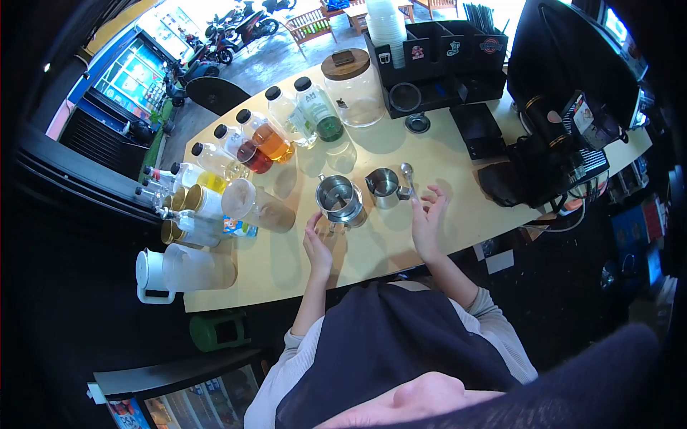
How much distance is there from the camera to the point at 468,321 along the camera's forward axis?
239mm

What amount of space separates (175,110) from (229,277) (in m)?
5.294

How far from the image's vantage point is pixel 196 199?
1.726ft

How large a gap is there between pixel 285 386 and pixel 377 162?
0.550 m

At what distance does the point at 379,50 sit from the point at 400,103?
0.686 ft

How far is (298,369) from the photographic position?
0.236 metres

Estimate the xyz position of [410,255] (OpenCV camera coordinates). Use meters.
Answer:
(0.146, 0.080, 0.498)

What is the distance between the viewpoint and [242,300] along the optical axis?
23.80 inches

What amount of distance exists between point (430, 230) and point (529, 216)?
1.111 feet

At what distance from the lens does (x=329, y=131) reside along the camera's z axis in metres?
0.613

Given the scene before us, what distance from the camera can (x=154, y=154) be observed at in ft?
10.407

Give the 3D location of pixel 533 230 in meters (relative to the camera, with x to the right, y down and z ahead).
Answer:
(1.072, 0.050, 0.937)

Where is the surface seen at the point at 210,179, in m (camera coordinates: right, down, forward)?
(-0.490, -0.147, 0.663)

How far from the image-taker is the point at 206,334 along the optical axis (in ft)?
3.645

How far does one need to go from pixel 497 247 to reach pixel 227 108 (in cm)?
160.0

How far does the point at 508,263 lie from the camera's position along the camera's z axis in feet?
3.016

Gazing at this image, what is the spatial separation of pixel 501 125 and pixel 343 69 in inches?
18.68

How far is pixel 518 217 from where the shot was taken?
0.458 metres
